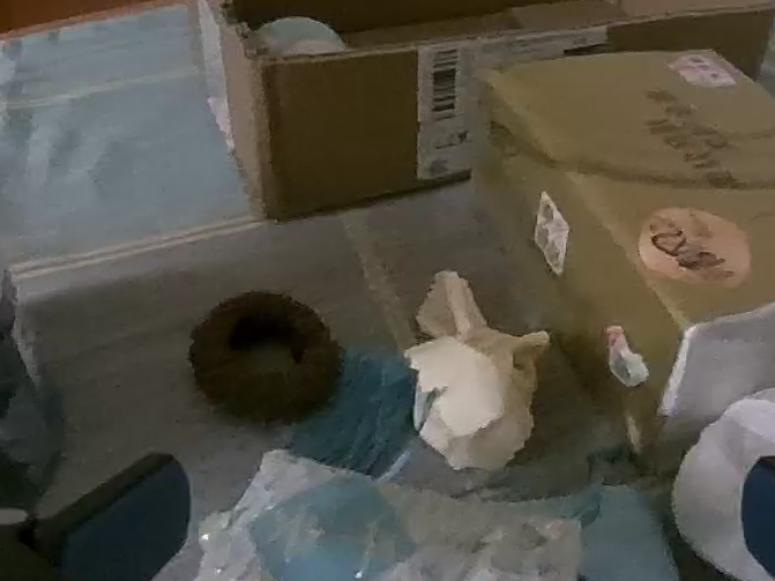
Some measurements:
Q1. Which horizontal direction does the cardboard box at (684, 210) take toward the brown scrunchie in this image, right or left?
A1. left

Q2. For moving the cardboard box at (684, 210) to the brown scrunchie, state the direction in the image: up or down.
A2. down

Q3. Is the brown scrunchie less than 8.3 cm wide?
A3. Yes

